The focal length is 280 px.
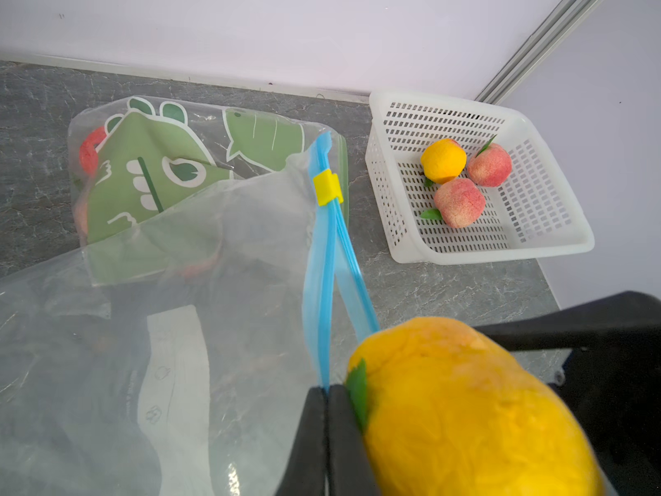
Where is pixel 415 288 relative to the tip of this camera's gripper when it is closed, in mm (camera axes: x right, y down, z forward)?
(132, 8, 333)

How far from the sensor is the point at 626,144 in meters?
0.482

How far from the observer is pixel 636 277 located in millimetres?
479

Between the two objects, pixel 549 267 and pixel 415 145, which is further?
pixel 549 267

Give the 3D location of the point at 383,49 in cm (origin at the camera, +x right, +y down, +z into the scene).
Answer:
(9.5, -33.9, 50.9)

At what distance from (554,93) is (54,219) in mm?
834

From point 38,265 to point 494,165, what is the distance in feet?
2.158

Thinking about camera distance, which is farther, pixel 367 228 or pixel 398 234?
pixel 367 228

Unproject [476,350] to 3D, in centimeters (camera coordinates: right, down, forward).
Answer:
(4.0, 2.7, 8.0)

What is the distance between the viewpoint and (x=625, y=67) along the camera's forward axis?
0.473 meters

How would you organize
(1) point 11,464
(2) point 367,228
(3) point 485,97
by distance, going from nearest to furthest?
1. (1) point 11,464
2. (2) point 367,228
3. (3) point 485,97

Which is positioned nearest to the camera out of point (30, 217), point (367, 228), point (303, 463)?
point (303, 463)

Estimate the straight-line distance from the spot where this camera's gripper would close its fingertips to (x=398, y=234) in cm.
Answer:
31.5

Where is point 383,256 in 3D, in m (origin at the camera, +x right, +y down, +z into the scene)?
(0.081, 0.011, 0.433)

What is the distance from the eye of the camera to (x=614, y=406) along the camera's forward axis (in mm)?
107

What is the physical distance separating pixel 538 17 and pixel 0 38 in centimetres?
86.6

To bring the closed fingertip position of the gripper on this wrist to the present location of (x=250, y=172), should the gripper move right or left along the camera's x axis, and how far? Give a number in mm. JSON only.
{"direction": "left", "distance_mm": 90}

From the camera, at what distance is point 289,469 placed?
6.4 cm

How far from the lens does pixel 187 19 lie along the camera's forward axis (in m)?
0.398

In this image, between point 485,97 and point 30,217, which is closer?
point 30,217

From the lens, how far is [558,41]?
0.541 meters

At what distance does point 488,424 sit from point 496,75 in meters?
0.763

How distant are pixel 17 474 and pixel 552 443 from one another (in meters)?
0.374

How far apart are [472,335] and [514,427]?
0.027 metres

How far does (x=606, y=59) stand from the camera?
491 millimetres

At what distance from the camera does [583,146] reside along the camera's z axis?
20.95 inches

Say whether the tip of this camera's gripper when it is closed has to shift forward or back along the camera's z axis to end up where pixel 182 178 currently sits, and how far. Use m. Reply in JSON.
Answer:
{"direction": "forward", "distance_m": 0.185}
